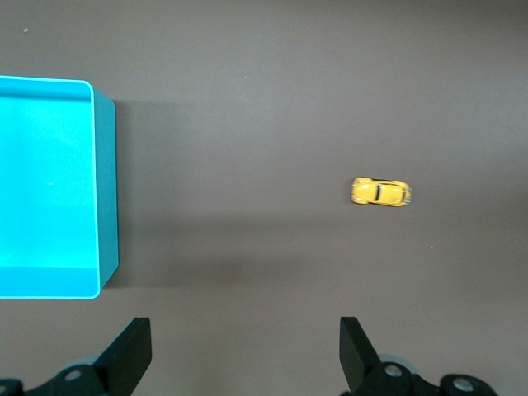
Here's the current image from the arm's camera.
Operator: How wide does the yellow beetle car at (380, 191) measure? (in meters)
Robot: about 0.043 m
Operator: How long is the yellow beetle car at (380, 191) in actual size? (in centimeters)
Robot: about 10.4 cm
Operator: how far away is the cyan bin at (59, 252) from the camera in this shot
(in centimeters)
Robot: about 56.2 cm
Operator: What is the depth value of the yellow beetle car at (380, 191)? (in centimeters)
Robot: about 55.4 cm
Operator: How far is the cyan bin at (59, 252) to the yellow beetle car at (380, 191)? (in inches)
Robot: about 22.6 in
